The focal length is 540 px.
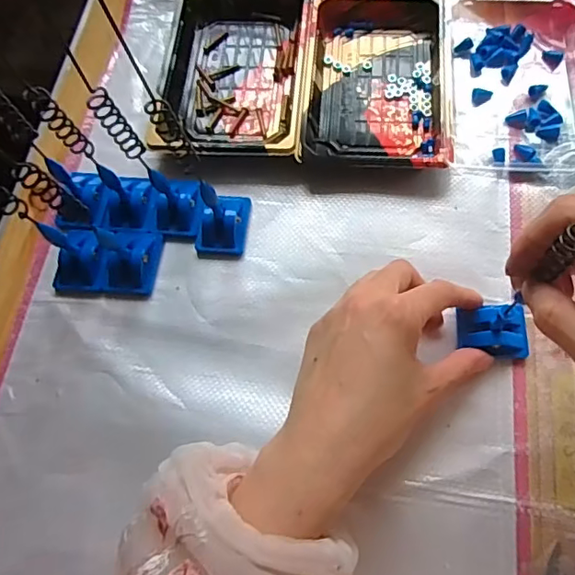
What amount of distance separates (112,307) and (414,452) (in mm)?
218

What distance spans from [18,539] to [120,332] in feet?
0.412

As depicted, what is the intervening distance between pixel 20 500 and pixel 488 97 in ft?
1.365

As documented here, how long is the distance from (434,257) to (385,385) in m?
0.121

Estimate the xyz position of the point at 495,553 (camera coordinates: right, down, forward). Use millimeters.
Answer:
(117, 146, 305)

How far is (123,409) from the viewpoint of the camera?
1.167ft

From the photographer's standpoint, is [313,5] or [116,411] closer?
[116,411]

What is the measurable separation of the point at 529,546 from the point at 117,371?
26.6 centimetres

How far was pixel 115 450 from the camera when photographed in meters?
0.348

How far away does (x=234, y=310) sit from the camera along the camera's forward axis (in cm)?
37.5

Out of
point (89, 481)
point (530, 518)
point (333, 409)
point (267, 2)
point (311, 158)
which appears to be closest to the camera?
point (333, 409)

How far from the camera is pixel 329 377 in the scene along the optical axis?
0.287m

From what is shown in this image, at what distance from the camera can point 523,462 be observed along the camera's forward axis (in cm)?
31.8

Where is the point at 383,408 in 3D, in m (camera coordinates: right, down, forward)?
(0.050, 0.060, 0.278)

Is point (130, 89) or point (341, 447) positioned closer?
point (341, 447)

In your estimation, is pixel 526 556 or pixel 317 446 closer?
pixel 317 446

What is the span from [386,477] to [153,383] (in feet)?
0.509

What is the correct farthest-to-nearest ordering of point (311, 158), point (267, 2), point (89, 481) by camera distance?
point (267, 2) → point (311, 158) → point (89, 481)

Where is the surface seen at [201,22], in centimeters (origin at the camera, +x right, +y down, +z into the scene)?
(-7.3, -23.1, 46.2)

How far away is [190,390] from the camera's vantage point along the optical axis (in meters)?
0.356

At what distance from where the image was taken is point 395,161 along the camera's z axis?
0.392 metres

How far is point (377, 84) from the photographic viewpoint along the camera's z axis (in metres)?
0.416

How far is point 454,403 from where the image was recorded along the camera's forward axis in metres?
0.333
